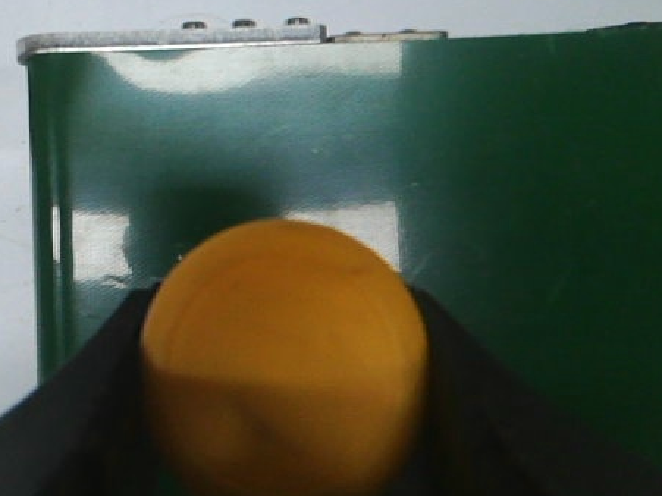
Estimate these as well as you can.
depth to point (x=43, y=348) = 18.1 cm.
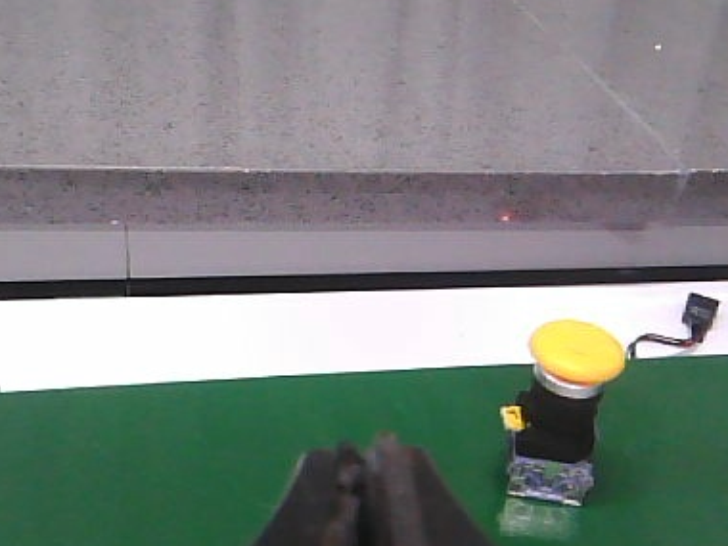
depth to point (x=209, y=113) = 65.4 cm.
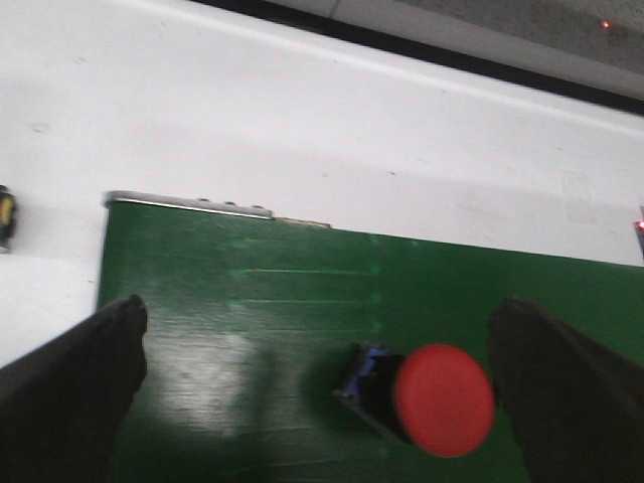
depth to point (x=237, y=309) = 23.9 cm.
